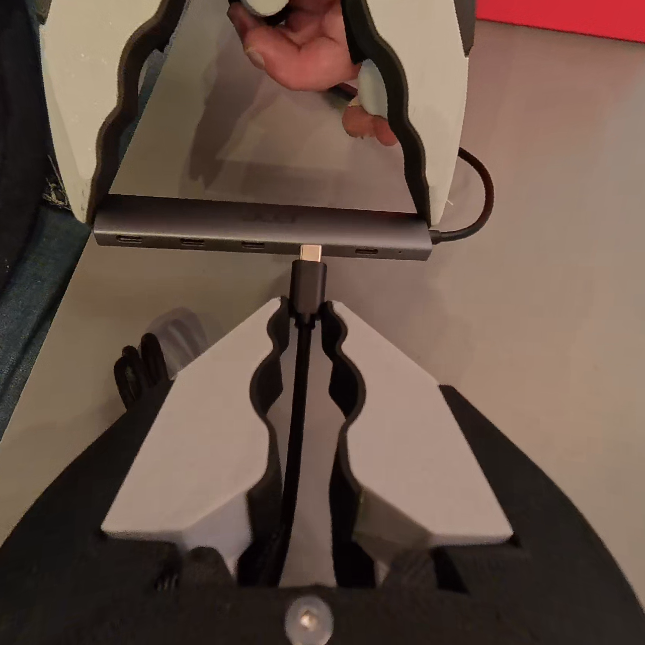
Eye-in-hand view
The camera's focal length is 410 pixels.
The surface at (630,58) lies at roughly 11.7 inches from the camera.
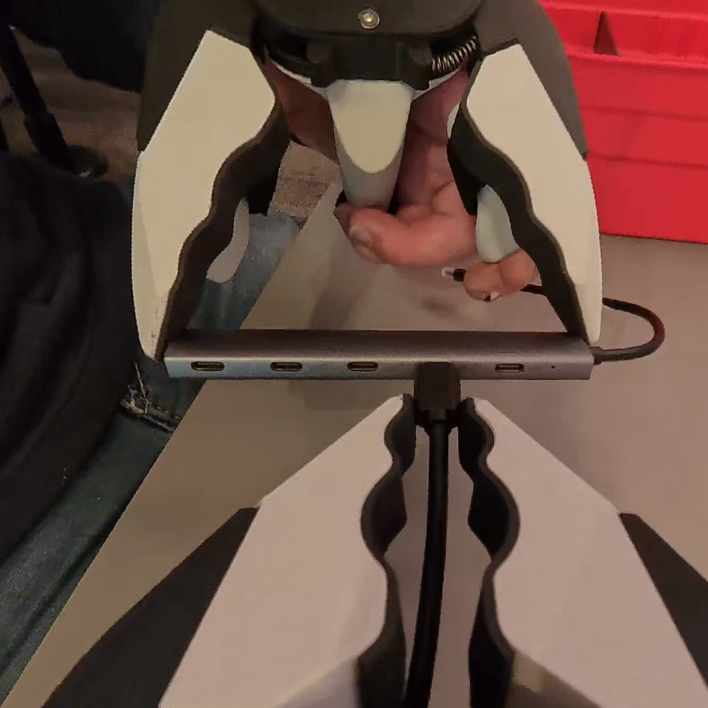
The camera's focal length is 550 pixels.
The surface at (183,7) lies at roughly 7.4 inches from the camera.
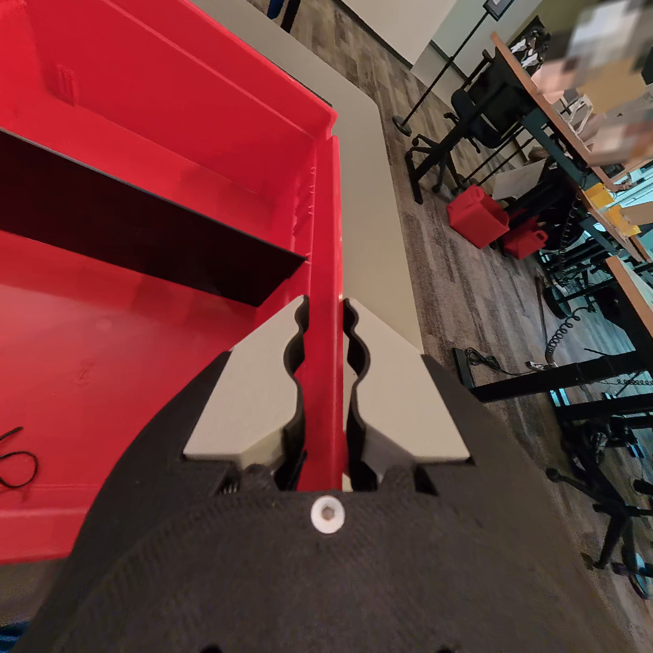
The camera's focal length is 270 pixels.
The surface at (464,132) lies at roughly 77.9 inches from the camera.
